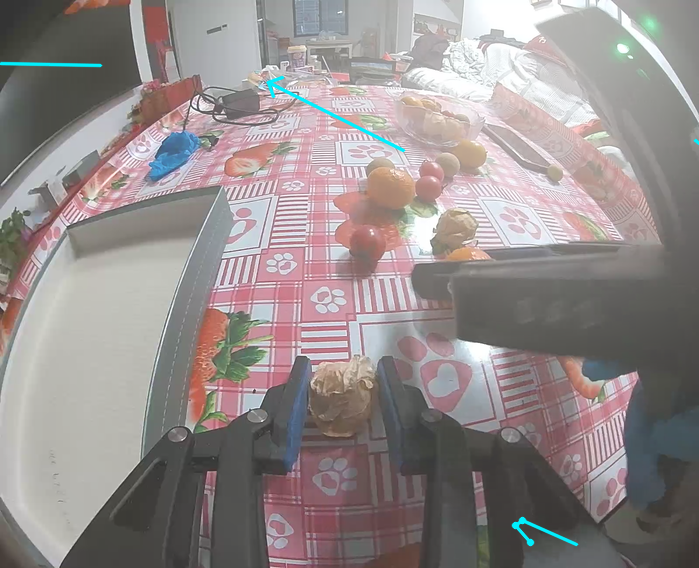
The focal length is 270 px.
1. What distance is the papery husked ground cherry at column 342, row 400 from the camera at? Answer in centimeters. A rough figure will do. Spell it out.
Ten centimetres.
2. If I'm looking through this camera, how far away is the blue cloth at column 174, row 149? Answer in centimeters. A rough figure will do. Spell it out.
Twenty-eight centimetres.
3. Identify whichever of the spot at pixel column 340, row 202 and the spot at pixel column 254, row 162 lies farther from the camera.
The spot at pixel column 254, row 162.
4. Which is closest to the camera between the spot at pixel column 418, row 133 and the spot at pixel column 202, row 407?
The spot at pixel column 202, row 407.
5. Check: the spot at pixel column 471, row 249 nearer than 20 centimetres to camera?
Yes.
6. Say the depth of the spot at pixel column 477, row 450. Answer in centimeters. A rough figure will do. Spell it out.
Six centimetres.
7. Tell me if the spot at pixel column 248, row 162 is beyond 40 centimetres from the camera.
No.
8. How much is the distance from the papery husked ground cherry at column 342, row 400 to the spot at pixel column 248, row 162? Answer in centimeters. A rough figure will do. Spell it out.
Twenty-seven centimetres.
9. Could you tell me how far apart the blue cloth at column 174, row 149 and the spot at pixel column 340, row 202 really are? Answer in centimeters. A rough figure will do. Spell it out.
Twenty-eight centimetres.
